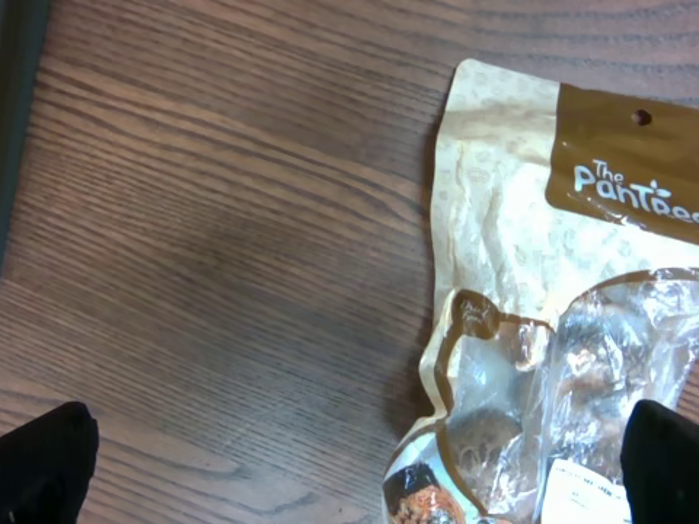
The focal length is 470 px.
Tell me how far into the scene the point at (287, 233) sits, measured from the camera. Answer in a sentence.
The camera is 22.4 cm from the point at (287, 233).
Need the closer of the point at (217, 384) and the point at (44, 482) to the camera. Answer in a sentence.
The point at (44, 482) is the nearer one.
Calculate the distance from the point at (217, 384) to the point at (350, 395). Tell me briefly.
Just about 6.7 cm.
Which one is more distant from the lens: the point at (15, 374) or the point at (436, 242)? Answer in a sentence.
The point at (15, 374) is more distant.
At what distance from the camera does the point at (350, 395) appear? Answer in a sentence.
The depth is 23.1 cm.
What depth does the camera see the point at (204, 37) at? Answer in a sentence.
The camera is 21.6 cm from the point at (204, 37).
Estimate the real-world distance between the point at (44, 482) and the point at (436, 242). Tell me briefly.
Roughly 17.2 cm in a straight line.
